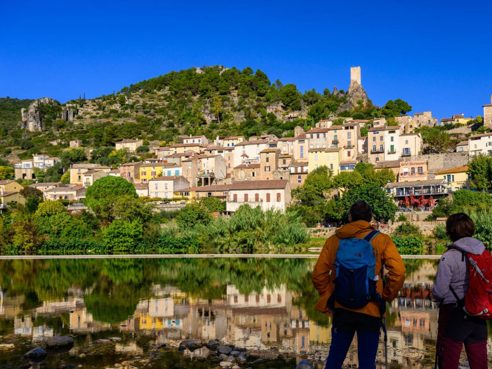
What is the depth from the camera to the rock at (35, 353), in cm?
696.5
